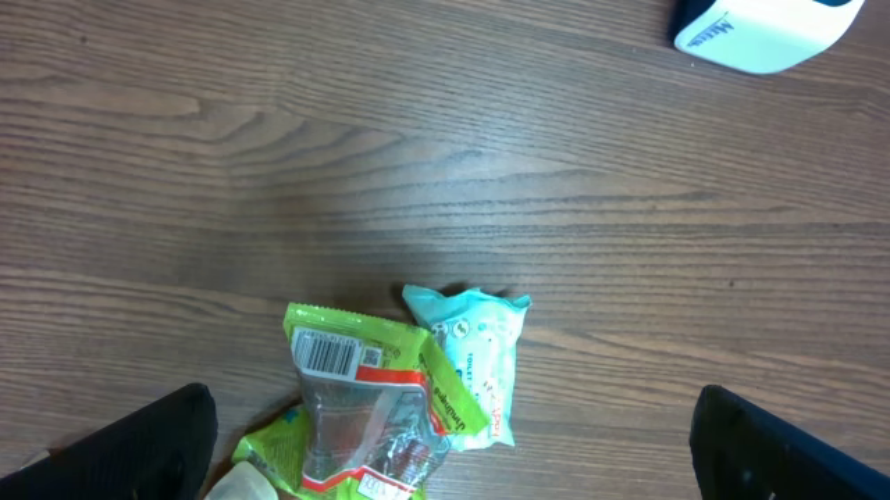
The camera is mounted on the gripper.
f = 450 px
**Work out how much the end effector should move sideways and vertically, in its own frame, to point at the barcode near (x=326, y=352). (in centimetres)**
6.5 centimetres to the left and 8.5 centimetres down.

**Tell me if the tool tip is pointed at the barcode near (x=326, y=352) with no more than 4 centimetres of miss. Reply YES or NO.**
NO.

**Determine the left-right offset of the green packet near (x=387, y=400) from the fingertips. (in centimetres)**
3.4 centimetres to the left.

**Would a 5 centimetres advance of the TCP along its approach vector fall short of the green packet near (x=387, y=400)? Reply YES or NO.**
YES.

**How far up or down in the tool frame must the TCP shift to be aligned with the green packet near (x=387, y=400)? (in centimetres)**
11.9 centimetres down.

